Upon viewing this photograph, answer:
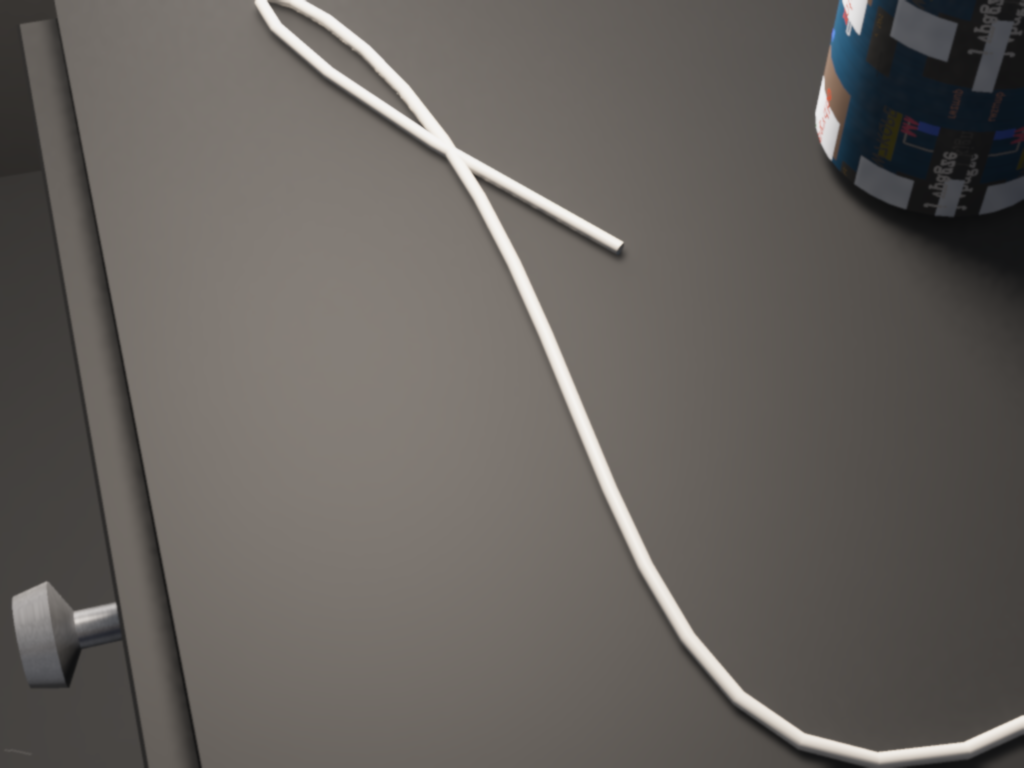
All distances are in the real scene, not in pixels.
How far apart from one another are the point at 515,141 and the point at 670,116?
1.65 inches

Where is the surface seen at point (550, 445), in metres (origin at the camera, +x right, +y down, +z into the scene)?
(0.009, 0.014, 0.419)

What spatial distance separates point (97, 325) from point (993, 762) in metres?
0.234

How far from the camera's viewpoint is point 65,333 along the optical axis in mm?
1176

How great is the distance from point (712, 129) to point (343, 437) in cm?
13.5

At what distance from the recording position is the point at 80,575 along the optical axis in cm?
106.7

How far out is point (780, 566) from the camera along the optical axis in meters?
0.401

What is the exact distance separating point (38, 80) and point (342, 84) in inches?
3.50

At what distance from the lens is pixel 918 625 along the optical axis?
39.2 centimetres

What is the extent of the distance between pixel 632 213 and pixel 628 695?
0.443ft

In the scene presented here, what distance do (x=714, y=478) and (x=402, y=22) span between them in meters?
0.168

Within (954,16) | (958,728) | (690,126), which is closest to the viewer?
(958,728)

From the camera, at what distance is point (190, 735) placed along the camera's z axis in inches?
15.33

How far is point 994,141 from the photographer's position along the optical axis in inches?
17.19

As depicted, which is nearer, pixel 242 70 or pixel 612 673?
pixel 612 673

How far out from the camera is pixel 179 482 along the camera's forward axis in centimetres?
41.1

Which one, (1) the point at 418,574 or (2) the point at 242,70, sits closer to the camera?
(1) the point at 418,574

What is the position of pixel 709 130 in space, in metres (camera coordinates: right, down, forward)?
(0.051, -0.066, 0.482)

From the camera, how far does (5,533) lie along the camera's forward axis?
1083 mm

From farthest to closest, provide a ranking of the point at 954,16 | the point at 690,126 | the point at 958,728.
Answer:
the point at 690,126
the point at 954,16
the point at 958,728

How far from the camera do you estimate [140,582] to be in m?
0.412

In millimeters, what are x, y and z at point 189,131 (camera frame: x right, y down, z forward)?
(-83, -65, 477)
